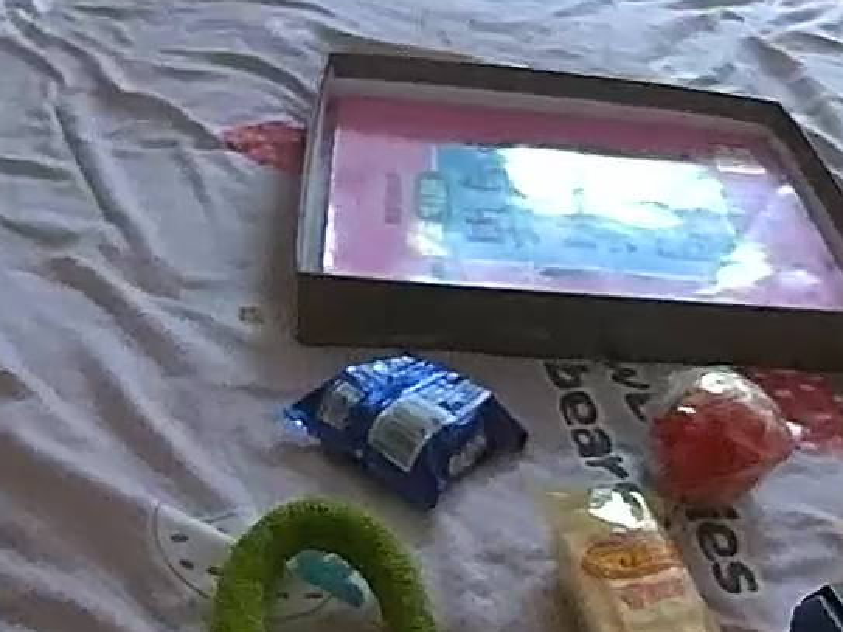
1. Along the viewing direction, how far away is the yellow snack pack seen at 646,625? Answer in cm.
27.9 centimeters.
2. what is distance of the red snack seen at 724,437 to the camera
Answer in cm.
33.6 centimeters.
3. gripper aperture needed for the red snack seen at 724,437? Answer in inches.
2.0 inches.
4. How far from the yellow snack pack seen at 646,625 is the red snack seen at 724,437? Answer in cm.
8.7 centimeters.
